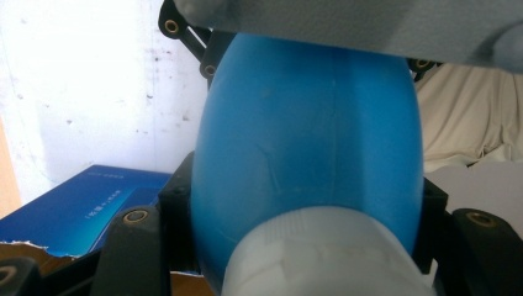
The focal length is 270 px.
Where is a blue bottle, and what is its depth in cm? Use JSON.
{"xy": [310, 139], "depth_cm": 6.4}
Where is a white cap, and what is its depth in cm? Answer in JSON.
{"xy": [322, 250], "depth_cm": 4.9}
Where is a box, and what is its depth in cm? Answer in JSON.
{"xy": [61, 222], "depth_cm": 25.0}
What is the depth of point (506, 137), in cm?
40.5
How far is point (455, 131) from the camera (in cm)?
44.4
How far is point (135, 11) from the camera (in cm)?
29.7
